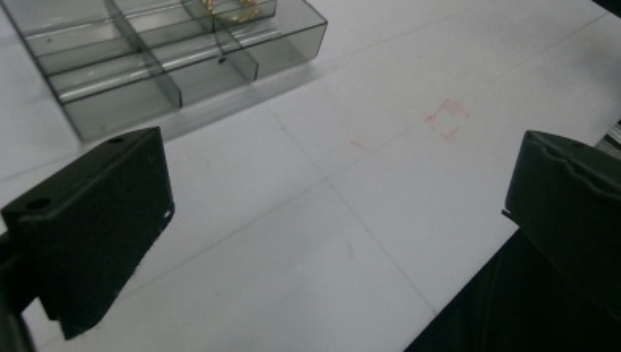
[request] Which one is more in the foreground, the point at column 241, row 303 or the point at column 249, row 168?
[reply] The point at column 241, row 303
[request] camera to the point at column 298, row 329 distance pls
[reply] 18.1 centimetres
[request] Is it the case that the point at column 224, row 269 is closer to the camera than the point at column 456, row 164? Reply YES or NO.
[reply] YES
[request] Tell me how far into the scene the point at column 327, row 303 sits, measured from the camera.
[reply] 19.1 centimetres
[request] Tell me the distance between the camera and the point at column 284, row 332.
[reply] 17.9 centimetres
